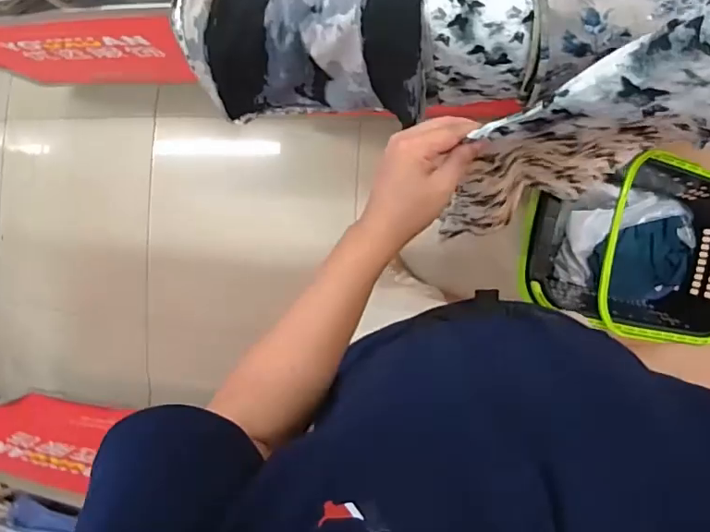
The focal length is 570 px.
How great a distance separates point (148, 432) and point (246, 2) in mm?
554

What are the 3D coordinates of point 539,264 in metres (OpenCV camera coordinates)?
(0.363, 0.002, 1.087)

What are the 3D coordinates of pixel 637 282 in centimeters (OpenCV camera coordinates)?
(72.7, 5.8, 135.0)

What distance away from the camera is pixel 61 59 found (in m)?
1.12

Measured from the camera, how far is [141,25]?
1.01 meters

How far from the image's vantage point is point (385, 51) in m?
0.66

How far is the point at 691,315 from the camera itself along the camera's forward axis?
46.81 inches

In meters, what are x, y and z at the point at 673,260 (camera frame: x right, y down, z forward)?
(0.818, 0.006, 1.309)

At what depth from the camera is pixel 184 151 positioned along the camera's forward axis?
1.62 m

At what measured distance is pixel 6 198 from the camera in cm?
172.1

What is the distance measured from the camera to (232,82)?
2.456ft

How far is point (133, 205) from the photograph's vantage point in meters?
1.64

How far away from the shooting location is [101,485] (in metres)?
0.31
